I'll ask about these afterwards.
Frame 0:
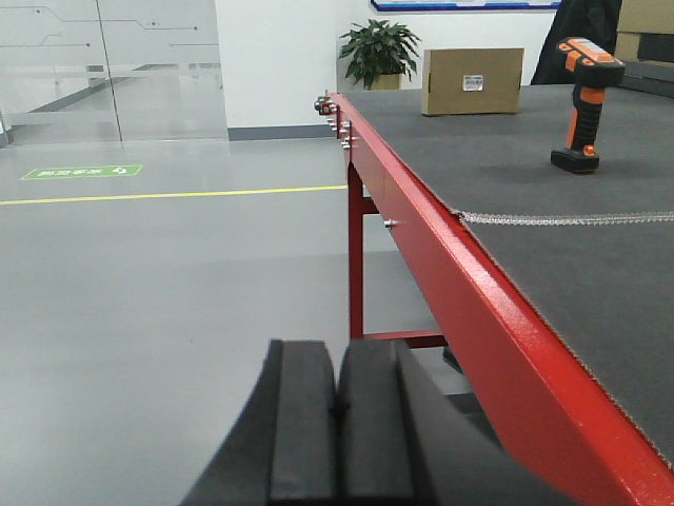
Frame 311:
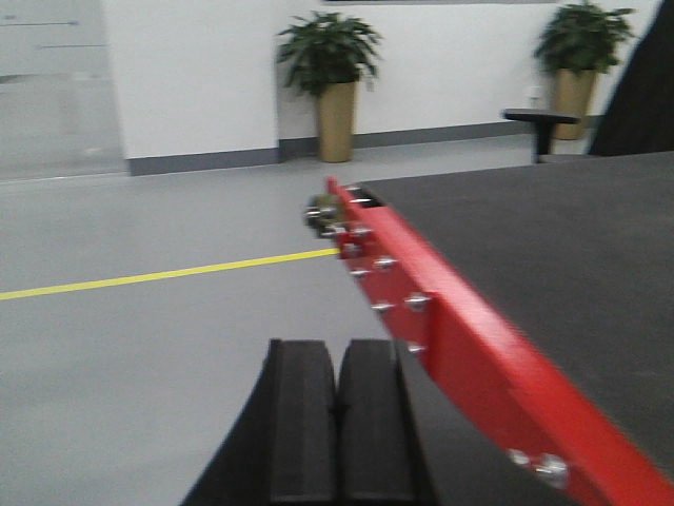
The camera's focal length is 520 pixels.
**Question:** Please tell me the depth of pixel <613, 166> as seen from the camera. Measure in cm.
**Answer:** 86.1

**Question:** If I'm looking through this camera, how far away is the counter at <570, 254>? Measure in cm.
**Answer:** 56.4

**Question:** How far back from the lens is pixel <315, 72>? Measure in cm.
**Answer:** 321.0

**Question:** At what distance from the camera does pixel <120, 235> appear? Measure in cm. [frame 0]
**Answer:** 250.6

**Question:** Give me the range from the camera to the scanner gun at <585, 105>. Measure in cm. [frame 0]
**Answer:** 79.4

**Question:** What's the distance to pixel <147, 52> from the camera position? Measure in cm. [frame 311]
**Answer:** 304.7

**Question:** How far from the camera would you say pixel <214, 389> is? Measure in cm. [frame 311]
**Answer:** 146.2

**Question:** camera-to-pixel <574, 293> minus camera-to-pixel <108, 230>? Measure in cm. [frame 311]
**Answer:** -199.8

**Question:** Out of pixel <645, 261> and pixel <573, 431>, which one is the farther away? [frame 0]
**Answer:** pixel <645, 261>

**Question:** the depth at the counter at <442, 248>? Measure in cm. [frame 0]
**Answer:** 58.1

